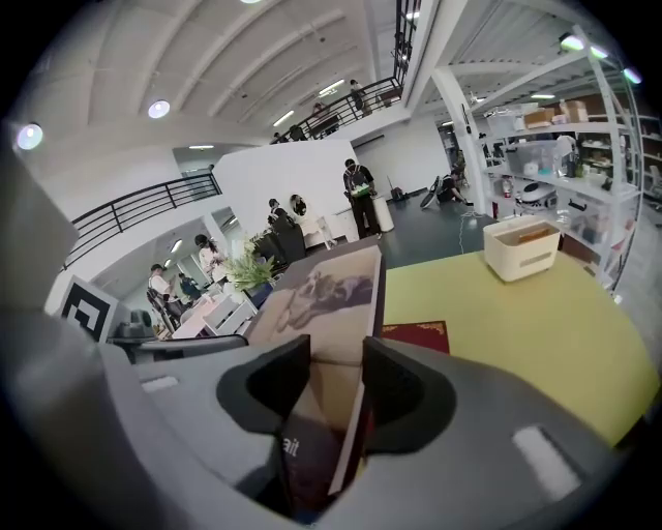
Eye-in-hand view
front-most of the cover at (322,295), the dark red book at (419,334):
the cover
